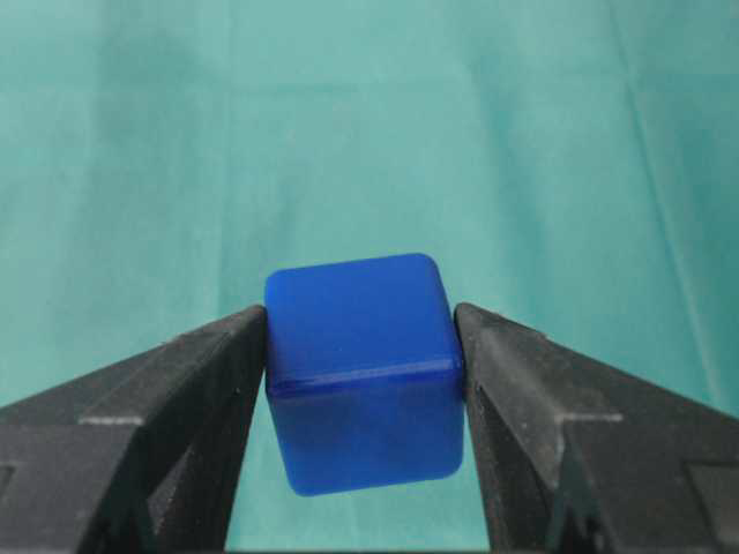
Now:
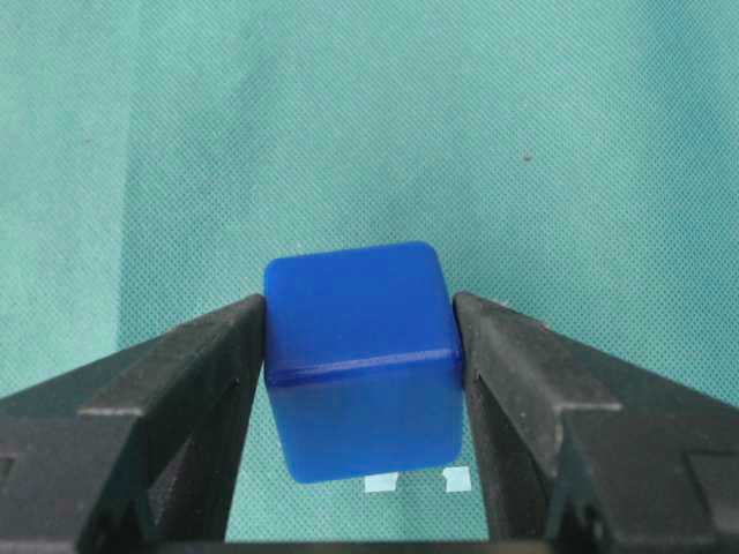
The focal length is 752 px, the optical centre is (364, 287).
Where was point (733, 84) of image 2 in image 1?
[531, 142]
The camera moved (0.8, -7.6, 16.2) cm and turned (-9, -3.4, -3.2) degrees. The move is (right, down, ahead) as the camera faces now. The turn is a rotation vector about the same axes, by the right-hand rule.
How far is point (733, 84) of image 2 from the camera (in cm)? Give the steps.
Same point in image 1: (531, 142)
Lens distortion: small
With the camera's turn undone = (531, 142) rotated by (9, 3.4, 3.2) degrees = (599, 23)
Disparity in x = 599 - 733 = -134 px
Pixels from centre = 599 - 364 = 235 px
Depth = (focal length × move right - pixels from centre × move ahead) / disparity = (752 × 0.8 - 235 × 16.2) / (-134) = (601.6 - 3807) / (-134) = -3205.4 / (-134) = 23.9 cm
